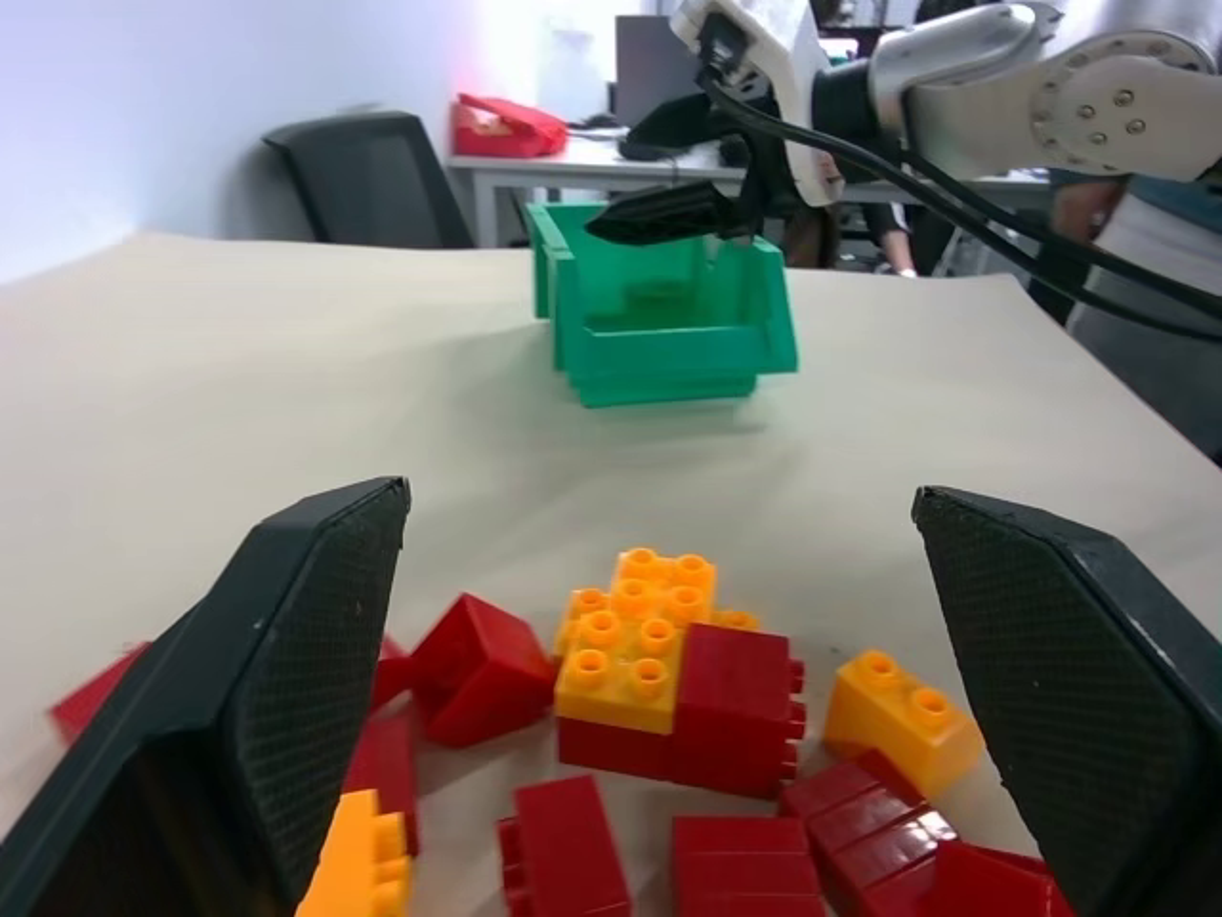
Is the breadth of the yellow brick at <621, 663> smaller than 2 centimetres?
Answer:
nope
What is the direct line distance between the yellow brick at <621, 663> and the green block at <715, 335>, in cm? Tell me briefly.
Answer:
roughly 22.6 centimetres
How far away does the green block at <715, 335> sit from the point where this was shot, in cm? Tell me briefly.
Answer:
It's about 39.2 centimetres away.
